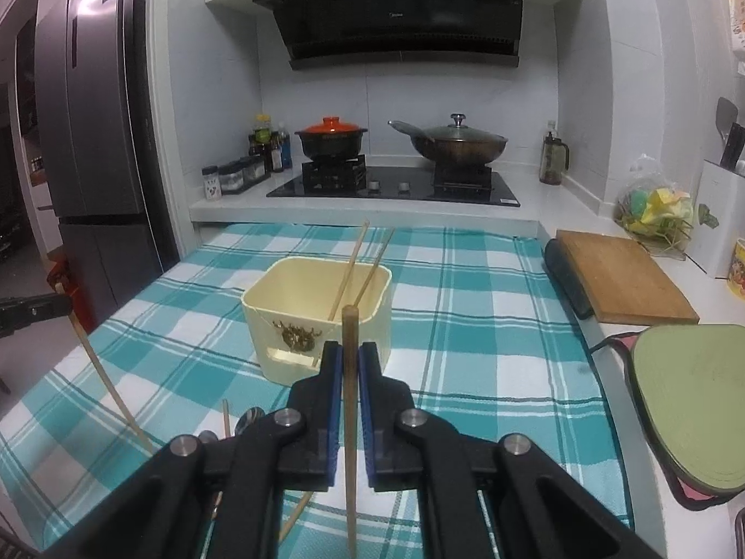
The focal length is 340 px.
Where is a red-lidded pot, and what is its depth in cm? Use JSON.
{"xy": [332, 138], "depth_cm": 102.2}
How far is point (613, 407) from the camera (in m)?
0.282
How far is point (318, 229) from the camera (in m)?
0.878
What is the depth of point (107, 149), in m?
0.926
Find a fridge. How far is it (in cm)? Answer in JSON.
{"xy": [86, 130], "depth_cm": 92.0}
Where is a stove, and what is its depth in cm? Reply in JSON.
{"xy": [396, 184], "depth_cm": 102.8}
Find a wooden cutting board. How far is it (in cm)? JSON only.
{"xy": [620, 280], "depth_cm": 42.1}
